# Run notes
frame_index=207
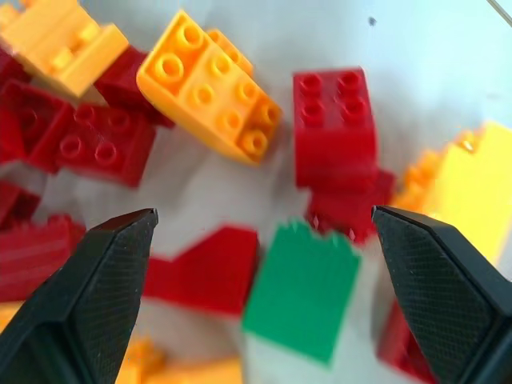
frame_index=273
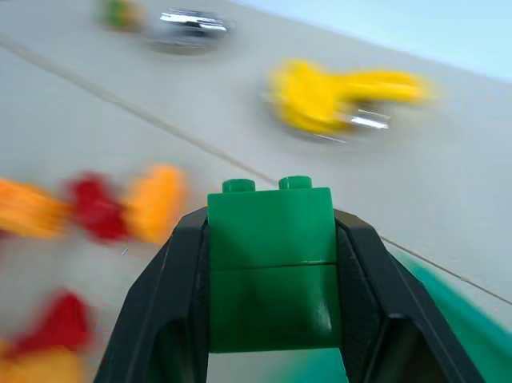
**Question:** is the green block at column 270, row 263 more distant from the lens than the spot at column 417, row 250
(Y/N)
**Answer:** N.

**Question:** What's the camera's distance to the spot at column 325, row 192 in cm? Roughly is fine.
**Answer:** 8cm.

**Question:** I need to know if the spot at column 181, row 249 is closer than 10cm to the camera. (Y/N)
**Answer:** Y.

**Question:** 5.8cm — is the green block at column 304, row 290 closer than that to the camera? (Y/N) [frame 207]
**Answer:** N.

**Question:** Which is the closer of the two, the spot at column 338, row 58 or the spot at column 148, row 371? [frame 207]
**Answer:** The spot at column 148, row 371.

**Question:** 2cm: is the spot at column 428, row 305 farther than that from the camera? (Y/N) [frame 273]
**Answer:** Y.

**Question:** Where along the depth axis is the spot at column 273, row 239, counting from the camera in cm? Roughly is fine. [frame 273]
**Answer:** 8cm.

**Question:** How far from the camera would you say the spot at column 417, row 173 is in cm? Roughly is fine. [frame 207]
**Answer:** 12cm.

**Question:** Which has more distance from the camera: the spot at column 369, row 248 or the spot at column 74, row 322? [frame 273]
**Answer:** The spot at column 74, row 322.

